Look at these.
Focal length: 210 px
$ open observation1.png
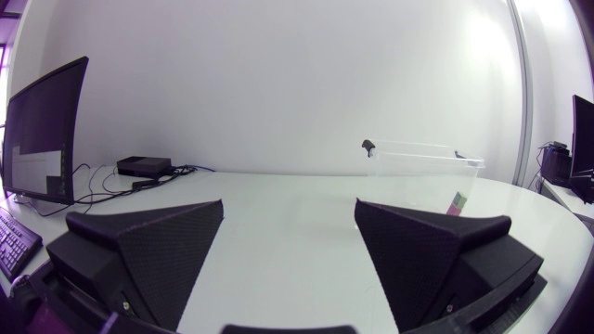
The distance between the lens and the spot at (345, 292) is 25 cm.
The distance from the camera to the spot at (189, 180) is 70 cm.
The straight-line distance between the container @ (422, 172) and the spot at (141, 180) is 88 cm.
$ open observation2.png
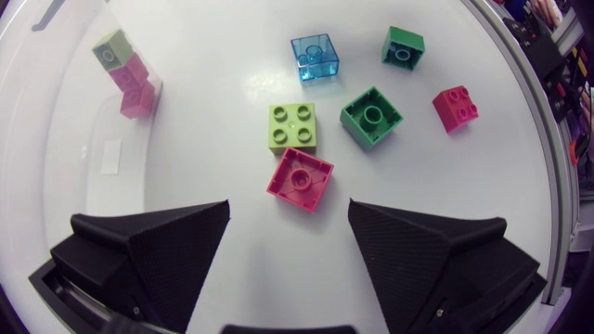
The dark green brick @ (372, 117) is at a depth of 14 cm.
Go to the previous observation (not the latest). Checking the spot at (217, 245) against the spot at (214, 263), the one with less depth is the spot at (214, 263).
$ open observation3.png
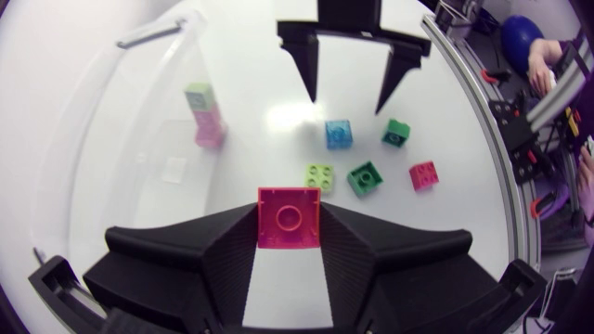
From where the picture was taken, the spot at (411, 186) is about 24 cm away.
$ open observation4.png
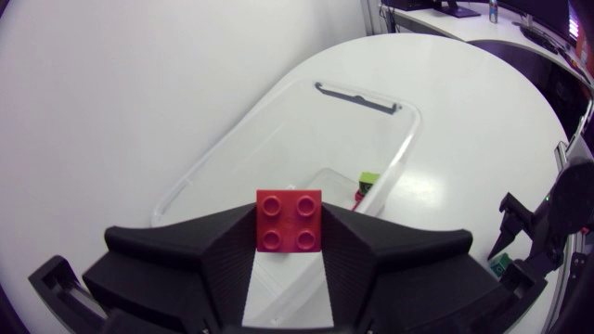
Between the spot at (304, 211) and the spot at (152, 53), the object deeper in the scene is the spot at (152, 53).
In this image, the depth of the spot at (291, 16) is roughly 66 cm.
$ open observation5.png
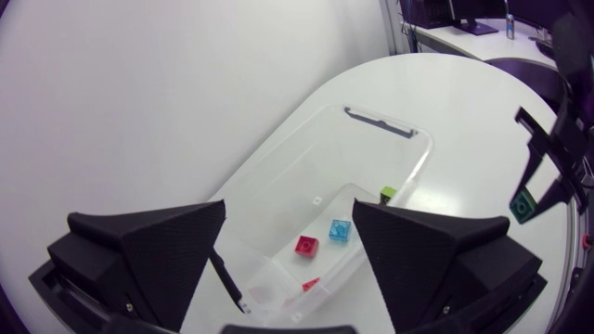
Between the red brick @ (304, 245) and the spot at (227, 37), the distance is 51 cm.
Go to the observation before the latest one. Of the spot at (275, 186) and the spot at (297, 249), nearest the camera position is the spot at (297, 249).
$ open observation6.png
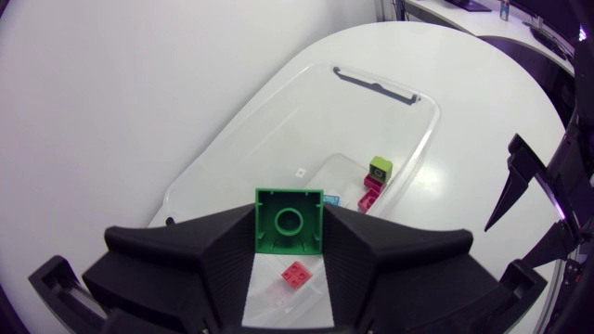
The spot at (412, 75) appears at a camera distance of 46 cm.
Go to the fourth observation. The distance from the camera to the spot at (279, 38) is 65 cm.
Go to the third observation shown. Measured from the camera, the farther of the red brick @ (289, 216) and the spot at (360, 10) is the spot at (360, 10).
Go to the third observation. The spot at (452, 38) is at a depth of 30 cm.
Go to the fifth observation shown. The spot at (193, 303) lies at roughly 32 cm from the camera.
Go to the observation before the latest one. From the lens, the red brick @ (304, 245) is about 34 cm away.
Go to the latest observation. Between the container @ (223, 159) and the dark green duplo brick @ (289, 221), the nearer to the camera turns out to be the dark green duplo brick.
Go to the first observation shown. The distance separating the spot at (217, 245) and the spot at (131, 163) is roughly 60 cm.
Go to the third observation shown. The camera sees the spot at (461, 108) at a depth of 28 cm.
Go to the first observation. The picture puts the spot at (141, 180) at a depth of 66 cm.
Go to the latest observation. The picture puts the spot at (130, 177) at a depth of 37 cm.
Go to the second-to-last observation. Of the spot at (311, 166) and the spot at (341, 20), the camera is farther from the spot at (341, 20).
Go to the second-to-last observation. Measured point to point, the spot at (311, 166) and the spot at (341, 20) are 79 cm apart.
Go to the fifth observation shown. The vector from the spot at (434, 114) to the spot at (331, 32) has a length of 55 cm.
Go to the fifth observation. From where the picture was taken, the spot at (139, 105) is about 36 cm away.
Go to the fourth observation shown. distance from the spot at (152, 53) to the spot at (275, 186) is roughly 38 cm
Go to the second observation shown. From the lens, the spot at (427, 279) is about 4 cm away.
